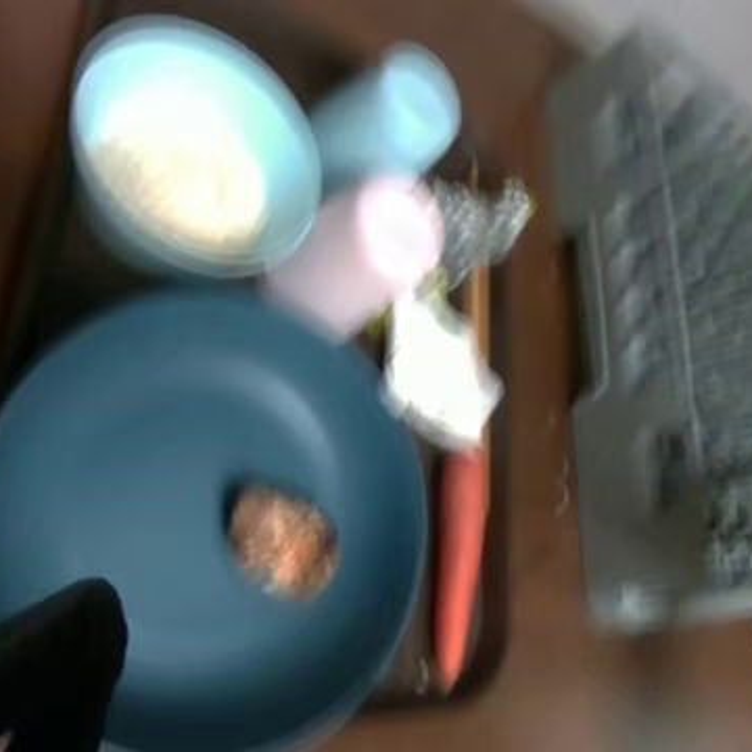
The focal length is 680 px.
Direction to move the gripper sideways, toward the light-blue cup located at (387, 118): left.
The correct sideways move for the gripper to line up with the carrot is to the right.
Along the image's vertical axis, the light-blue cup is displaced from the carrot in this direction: up.
